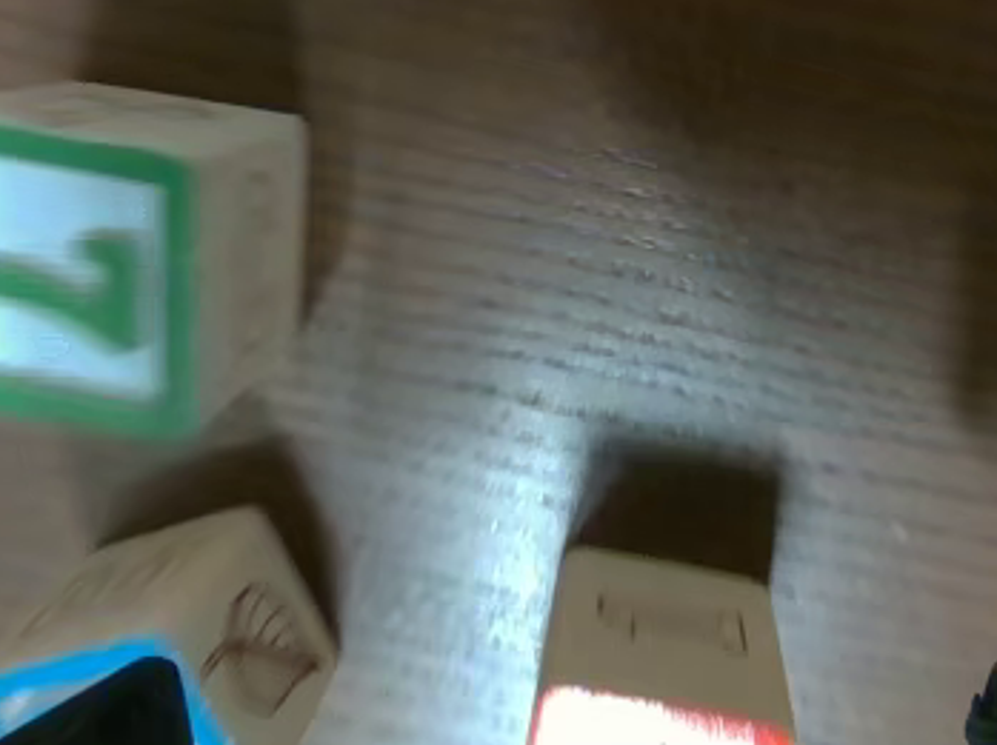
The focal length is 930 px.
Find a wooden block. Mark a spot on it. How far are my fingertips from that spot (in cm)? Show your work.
Where the fingertips would meet: pixel (563, 717), depth: about 9.5 cm
Wooden block: pixel (195, 597), depth: about 11.3 cm
Ahead = object depth - fingertip depth = 11.3 - 9.5 = 1.8 cm
Right of the fingertips: about -4.5 cm
Down from the fingertips: about -0.8 cm
Distance = sqrt(ahead^2 + right^2 + down^2) = sqrt(1.8^2 + (-4.5)^2 + (-0.8)^2) = 4.9 cm
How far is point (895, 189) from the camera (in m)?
0.107
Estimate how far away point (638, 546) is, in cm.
12.8
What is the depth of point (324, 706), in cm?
14.4
